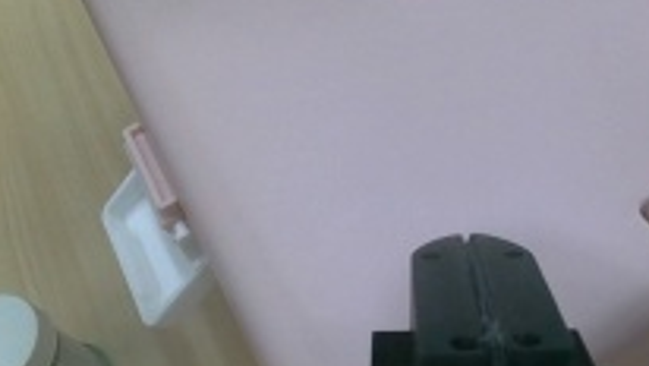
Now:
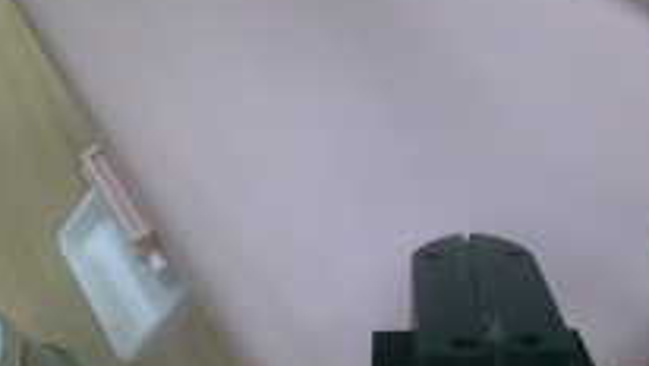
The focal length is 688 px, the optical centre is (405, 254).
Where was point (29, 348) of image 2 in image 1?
[65, 342]
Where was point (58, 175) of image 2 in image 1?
[103, 186]
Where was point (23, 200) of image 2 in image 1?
[70, 209]
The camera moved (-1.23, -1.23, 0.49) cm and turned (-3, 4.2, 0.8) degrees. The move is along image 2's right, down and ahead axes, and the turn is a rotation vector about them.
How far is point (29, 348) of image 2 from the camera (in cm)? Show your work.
Match in image 1: (65, 342)
Lens distortion: small
With the camera's turn undone = (65, 342) rotated by (3, -4.2, -0.8) degrees = (3, 314)
Shift in y = 314 - 348 = -34 px
Pixels from centre = 314 - 254 = 60 px
Depth = (focal length * move down - pixels from centre * move ahead) / shift = (688 * (-1.23) - 60 * 0.49) / (-34) = (-846.24 - 29.4) / (-34) = -875.64 / (-34) = 25.8 cm
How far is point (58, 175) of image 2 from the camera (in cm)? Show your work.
Match in image 1: (103, 186)
Lens distortion: small
With the camera's turn undone = (103, 186) rotated by (3, -4.2, -0.8) degrees = (37, 151)
Shift in y = 151 - 175 = -24 px
Pixels from centre = 151 - 254 = -103 px
Depth = (focal length * move down - pixels from centre * move ahead) / shift = (688 * (-1.23) - (-103) * 0.49) / (-24) = (-846.24 - (-50.47)) / (-24) = -795.77 / (-24) = 33.2 cm
